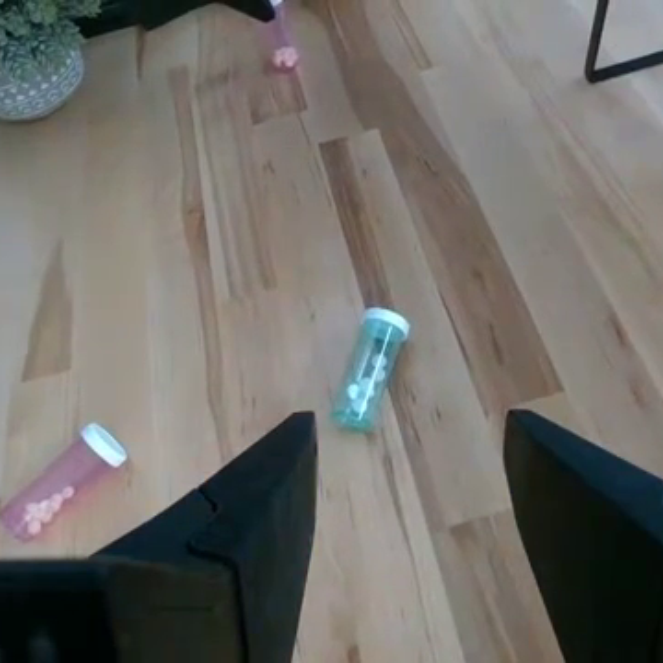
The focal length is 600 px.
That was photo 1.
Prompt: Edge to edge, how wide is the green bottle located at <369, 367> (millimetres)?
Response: 24 mm

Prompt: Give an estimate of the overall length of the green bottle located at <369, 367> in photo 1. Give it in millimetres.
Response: 67 mm

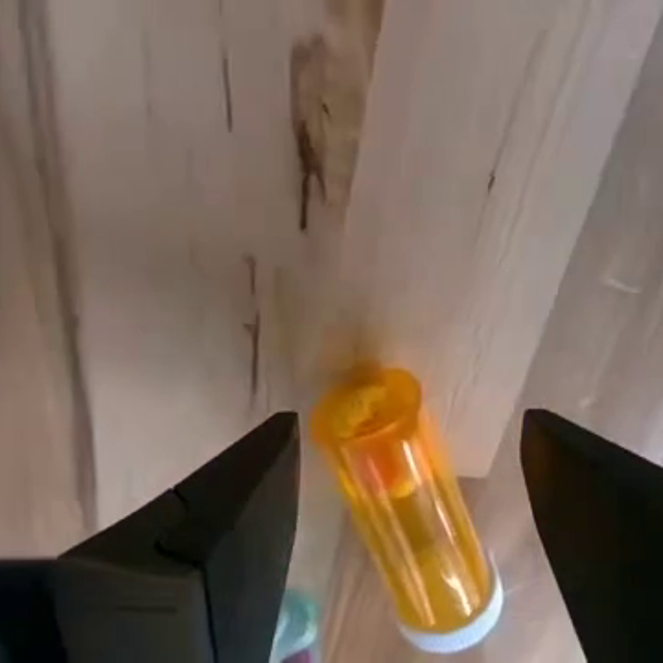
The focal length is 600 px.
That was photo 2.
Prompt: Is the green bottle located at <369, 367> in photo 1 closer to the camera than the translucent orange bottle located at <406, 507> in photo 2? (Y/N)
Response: N

